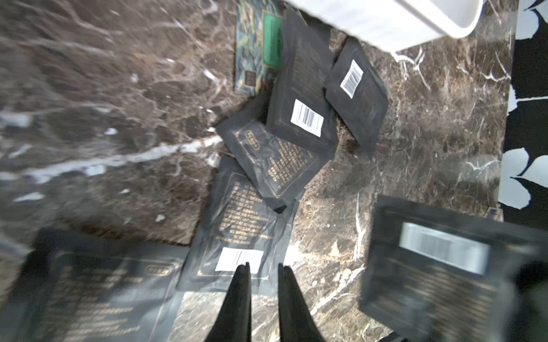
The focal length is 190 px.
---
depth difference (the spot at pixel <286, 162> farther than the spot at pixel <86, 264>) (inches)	2.0
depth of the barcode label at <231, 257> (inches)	5.6
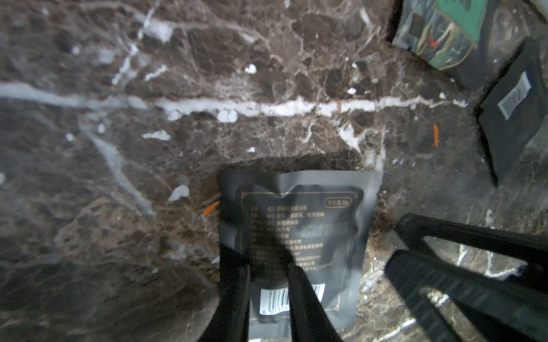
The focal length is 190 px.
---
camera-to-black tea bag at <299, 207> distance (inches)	3.8
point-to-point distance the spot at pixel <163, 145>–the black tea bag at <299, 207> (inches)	2.6
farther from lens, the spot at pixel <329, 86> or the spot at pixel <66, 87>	spot at pixel <329, 86>
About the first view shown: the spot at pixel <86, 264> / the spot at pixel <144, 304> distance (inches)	1.5
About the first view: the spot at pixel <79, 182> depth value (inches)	4.0
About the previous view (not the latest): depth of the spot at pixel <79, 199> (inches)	4.0
